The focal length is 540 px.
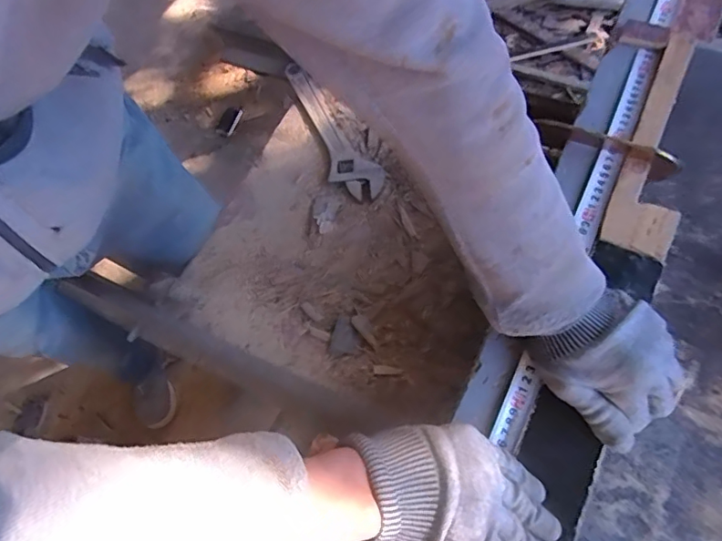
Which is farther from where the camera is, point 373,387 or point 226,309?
point 226,309

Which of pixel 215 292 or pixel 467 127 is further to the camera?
pixel 215 292

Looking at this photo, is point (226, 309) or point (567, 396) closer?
point (567, 396)

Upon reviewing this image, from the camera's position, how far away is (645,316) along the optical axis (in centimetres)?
45.9

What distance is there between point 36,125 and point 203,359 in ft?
1.095

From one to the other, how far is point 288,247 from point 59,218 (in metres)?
0.305

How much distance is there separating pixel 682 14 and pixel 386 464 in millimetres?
683

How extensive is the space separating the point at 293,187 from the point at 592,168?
387 mm

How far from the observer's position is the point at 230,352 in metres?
0.632

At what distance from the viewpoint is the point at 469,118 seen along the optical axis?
339mm

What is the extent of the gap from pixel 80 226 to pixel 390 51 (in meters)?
0.364

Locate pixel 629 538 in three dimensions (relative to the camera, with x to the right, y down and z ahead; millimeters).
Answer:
(227, 228, 472)

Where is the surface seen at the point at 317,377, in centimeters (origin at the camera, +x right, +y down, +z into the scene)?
(-5.0, 12.3, 61.2)

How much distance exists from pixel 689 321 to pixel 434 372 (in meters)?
0.253

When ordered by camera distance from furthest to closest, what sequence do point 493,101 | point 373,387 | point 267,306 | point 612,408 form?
1. point 267,306
2. point 373,387
3. point 612,408
4. point 493,101

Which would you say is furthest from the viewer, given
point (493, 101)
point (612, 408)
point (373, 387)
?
point (373, 387)

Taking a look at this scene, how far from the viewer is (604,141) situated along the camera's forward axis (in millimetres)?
550

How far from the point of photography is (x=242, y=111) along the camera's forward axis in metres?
1.702

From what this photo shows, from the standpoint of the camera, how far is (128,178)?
0.598 metres

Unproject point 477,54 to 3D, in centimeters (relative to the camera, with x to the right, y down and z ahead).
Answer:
(6.7, -12.5, 31.6)

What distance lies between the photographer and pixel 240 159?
168.0cm

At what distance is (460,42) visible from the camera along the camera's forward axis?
0.311m

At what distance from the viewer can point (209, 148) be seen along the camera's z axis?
168.8 centimetres
